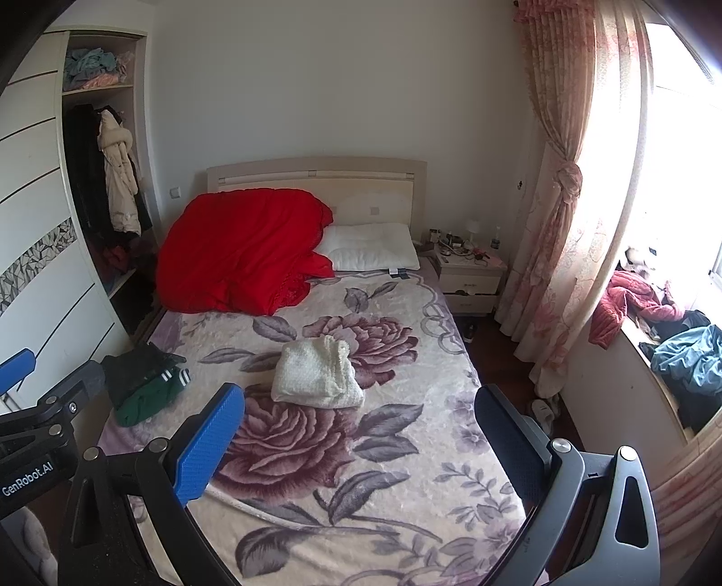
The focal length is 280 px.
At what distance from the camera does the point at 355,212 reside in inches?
66.64

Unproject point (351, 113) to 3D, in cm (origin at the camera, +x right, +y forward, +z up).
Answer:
(-9.3, 135.9, 110.3)

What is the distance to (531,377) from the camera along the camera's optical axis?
4.970 ft

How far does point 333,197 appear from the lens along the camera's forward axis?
1.604m

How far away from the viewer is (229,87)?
1.130 m

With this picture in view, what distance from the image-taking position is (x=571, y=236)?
1.105m

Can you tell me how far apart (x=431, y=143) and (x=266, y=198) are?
1.044m

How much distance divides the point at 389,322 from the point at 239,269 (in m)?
0.709

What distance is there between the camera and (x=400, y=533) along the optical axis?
1.744 feet

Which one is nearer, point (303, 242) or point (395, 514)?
point (395, 514)

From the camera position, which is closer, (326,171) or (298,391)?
(298,391)

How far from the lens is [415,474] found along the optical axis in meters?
0.669

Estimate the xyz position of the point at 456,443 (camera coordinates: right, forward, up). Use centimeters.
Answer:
(27.3, 75.5, -42.7)

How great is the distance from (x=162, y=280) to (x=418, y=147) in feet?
5.372

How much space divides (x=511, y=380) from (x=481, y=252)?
887 millimetres

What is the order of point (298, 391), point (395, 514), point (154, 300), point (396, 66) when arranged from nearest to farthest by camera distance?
point (395, 514), point (298, 391), point (396, 66), point (154, 300)

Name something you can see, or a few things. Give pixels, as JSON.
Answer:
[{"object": "window ledge", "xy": [638, 340]}]

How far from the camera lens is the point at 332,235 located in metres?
1.565
